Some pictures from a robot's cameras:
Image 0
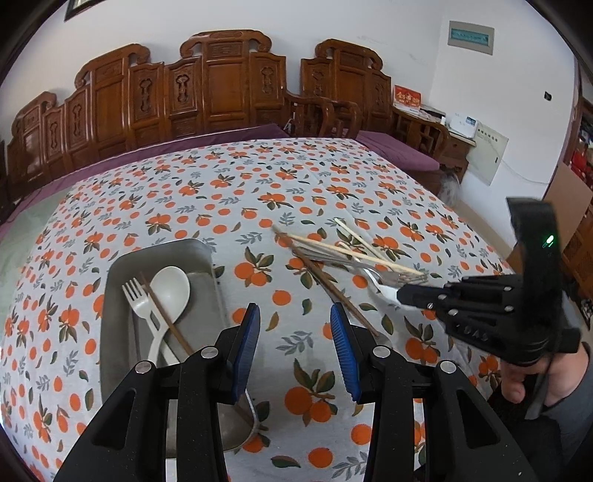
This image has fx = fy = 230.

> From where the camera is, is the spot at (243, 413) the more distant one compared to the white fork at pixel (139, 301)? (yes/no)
No.
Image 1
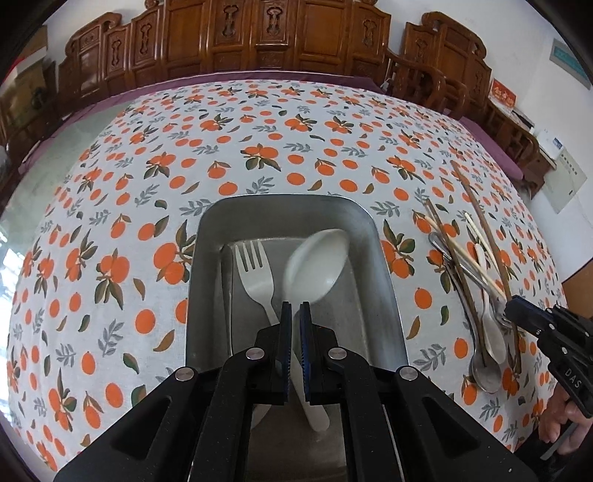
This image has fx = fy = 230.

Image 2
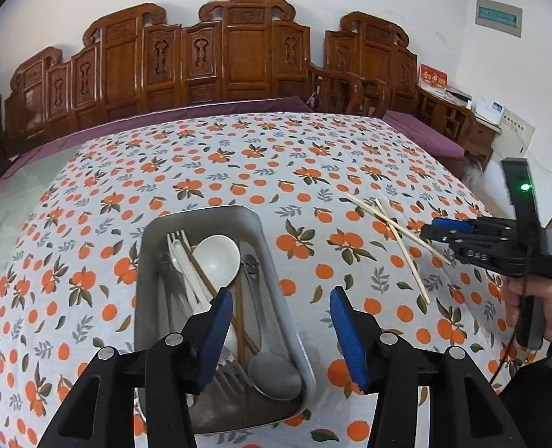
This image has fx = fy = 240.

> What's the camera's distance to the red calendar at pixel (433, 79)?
Around 125.5 centimetres.
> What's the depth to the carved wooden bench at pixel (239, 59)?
Around 106.8 centimetres.
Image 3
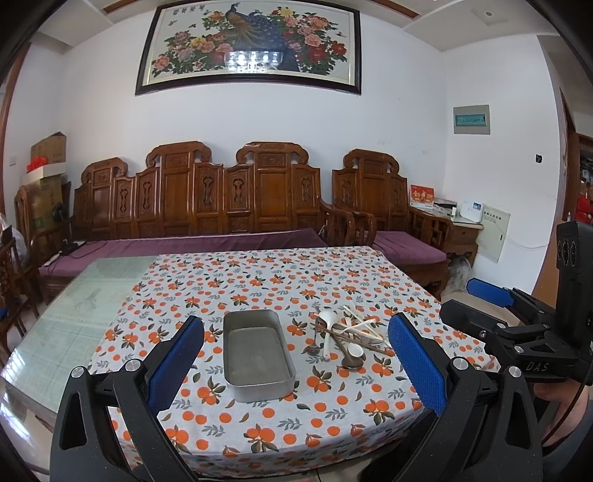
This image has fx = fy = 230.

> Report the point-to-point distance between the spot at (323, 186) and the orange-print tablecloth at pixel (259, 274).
Around 116.1 centimetres.
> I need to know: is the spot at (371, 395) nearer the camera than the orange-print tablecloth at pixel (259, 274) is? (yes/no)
Yes.
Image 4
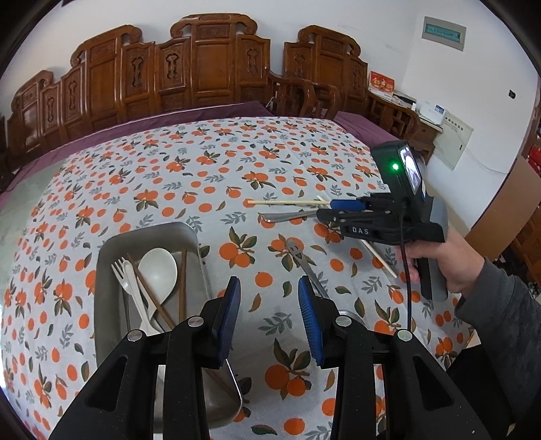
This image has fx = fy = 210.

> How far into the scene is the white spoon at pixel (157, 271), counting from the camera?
Around 21.1 centimetres.
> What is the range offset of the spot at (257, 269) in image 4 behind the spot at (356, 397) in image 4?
Around 21.4 centimetres.
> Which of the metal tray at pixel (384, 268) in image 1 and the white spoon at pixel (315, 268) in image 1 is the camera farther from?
The white spoon.
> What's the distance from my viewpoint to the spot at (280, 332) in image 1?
Around 9.5 centimetres.
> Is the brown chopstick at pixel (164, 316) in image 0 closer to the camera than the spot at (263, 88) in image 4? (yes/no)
Yes.
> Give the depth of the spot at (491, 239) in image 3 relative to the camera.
Around 140.3 centimetres.
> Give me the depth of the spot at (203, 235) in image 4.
Around 28.0 centimetres.
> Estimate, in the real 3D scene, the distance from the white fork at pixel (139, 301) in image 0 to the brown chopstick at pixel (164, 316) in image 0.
Around 4.5 centimetres.
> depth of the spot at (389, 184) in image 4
Around 18.8 centimetres.
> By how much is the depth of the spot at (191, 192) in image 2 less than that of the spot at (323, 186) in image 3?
136.0 centimetres.
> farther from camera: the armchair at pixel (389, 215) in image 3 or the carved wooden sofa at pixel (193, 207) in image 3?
The armchair.
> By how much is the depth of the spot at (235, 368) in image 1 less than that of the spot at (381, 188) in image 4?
35.3 centimetres.
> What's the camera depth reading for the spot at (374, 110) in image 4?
Around 123.1 centimetres.
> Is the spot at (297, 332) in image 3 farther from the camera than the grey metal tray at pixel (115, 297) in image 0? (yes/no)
Yes.
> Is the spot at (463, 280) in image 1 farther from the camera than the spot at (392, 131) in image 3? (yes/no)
No.
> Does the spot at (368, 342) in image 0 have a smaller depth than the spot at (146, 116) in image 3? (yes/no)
Yes.
